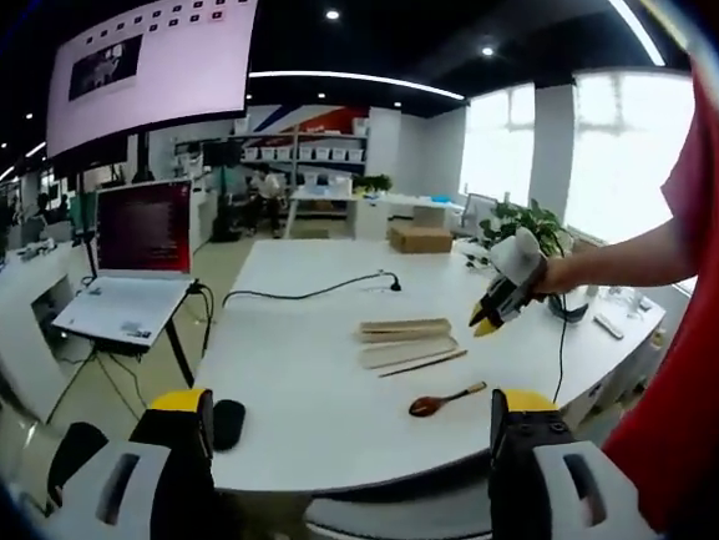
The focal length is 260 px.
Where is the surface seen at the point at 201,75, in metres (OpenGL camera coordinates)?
(-0.344, 0.420, -0.376)

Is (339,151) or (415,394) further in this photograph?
(339,151)

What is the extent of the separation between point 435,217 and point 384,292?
3.39m

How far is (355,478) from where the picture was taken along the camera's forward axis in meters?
0.29

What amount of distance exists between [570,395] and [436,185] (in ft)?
19.38

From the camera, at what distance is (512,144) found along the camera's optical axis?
318.4 centimetres

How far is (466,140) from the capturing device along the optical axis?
4422mm

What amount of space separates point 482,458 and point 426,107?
7.03 m

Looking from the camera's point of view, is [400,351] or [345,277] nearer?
[400,351]

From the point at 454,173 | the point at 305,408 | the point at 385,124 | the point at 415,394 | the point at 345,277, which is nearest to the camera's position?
the point at 305,408

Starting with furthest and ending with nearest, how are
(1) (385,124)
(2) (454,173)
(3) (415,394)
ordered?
(1) (385,124) → (2) (454,173) → (3) (415,394)

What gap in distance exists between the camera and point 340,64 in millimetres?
3803

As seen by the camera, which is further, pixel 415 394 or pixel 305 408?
pixel 415 394

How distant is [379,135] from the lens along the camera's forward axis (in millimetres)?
5909

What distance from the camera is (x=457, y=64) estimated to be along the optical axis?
3.15 metres

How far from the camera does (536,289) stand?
345 mm

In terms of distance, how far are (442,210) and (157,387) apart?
3970 mm

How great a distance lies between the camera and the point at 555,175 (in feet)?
7.70

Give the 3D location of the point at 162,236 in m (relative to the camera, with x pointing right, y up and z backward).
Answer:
(-0.487, 0.084, -0.517)

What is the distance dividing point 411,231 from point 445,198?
11.224 ft

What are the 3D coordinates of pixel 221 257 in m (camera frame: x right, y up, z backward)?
(-1.944, 0.178, -3.356)

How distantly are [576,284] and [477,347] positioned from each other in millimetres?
340

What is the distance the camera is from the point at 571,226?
2237 mm
